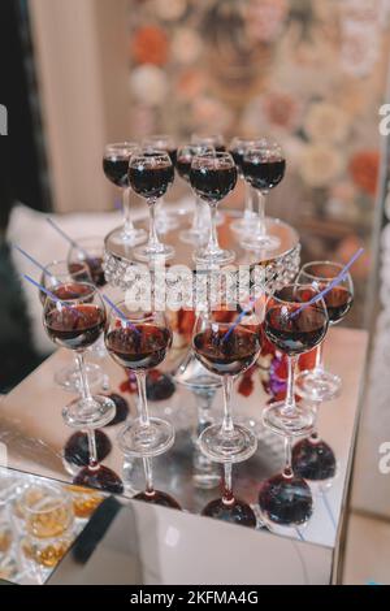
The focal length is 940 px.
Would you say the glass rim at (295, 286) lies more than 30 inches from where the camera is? yes
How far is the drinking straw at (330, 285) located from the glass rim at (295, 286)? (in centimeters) 4.0 centimeters
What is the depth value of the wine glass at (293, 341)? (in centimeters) 101.9 centimeters
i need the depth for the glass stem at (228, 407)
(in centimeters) 104.9 centimeters
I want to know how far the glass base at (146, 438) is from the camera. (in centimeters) 106.6 centimeters
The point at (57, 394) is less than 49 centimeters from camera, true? no
